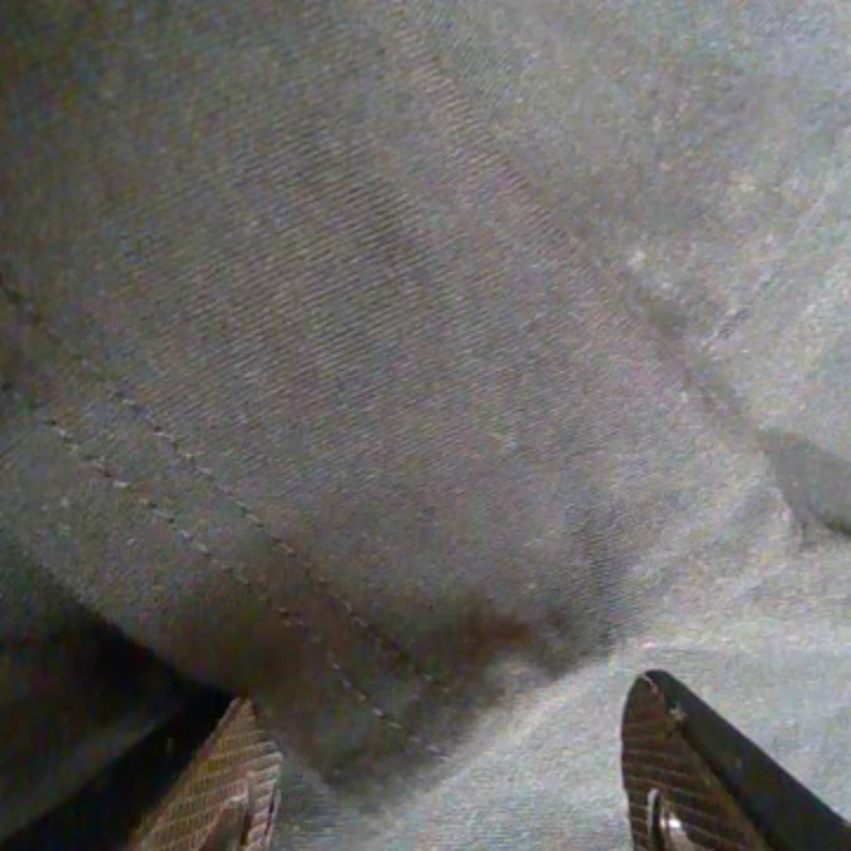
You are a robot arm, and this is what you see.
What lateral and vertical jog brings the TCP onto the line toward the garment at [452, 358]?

Left: 0.0 cm and up: 3.6 cm.

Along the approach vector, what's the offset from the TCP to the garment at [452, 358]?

2.3 cm.

